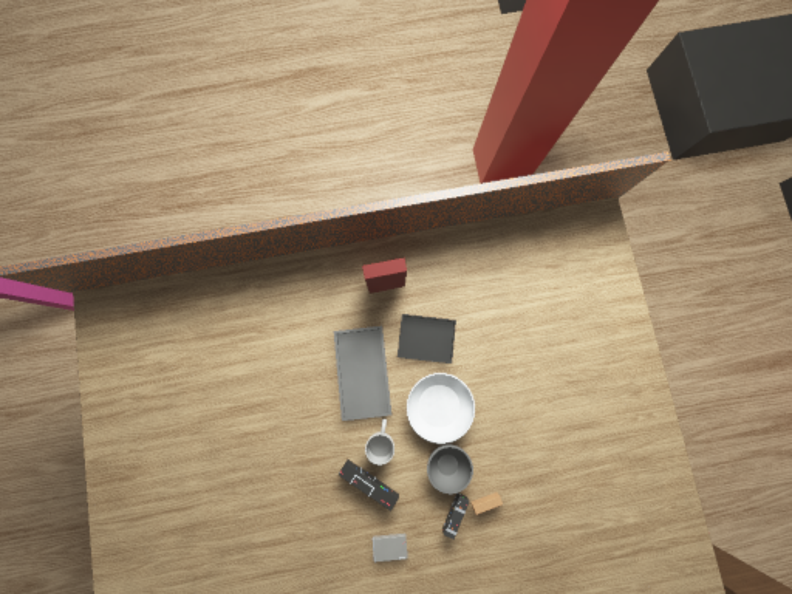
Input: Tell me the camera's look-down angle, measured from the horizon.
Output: 81°
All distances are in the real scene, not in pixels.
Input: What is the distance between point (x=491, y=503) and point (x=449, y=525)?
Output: 11.2 cm
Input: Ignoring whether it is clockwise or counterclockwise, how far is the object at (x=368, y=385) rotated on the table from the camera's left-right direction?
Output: 84°
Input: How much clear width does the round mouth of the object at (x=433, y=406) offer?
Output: 16.2 cm
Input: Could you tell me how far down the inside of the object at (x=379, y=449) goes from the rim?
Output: 5.5 cm
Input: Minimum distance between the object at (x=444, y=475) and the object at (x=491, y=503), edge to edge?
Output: 5.0 cm
